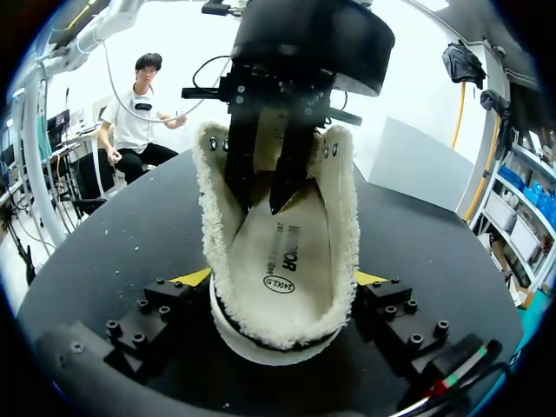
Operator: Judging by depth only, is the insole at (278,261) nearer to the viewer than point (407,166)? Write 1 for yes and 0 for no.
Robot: 1
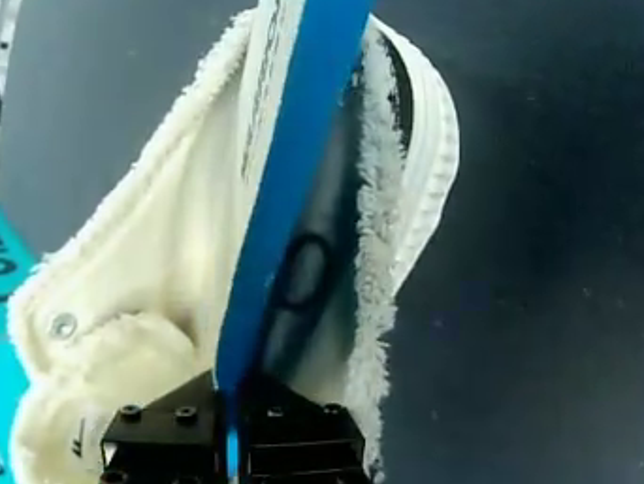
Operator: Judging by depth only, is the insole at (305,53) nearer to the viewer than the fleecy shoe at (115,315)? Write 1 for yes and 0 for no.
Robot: 1
